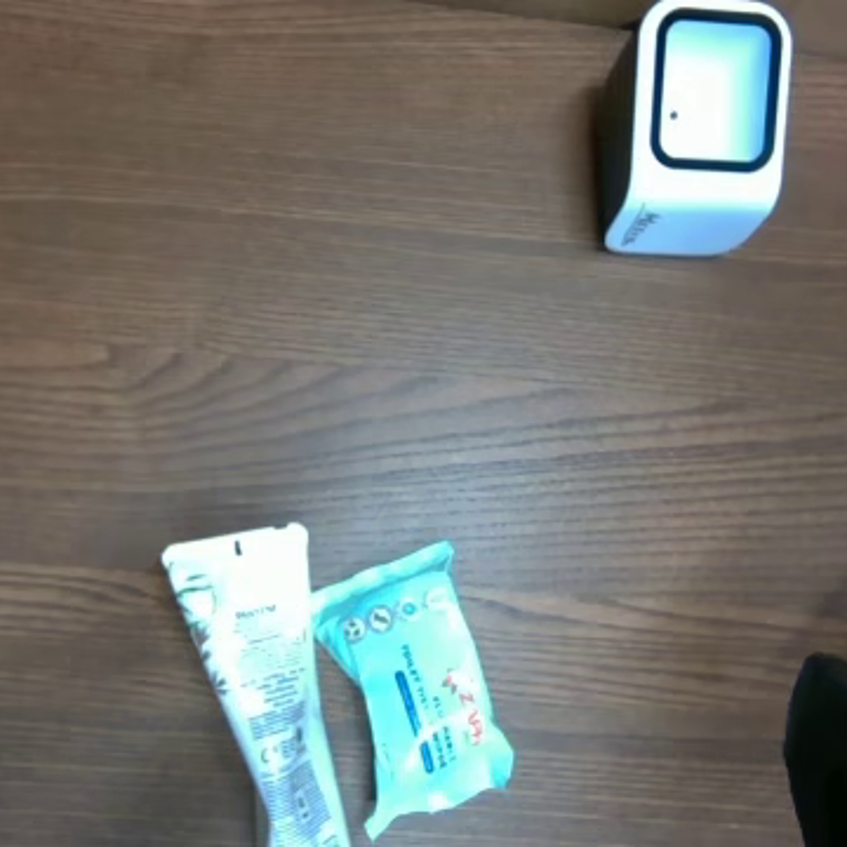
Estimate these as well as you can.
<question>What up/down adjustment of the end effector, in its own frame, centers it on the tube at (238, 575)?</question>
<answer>Shift 16.4cm down.</answer>
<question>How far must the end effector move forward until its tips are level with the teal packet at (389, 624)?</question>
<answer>Around 23.3cm to go.</answer>
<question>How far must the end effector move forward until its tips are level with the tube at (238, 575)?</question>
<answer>Around 24.0cm to go.</answer>
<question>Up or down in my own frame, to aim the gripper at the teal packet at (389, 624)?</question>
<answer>It's down.</answer>
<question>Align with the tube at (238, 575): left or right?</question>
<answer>Left, as far as I can tell.</answer>
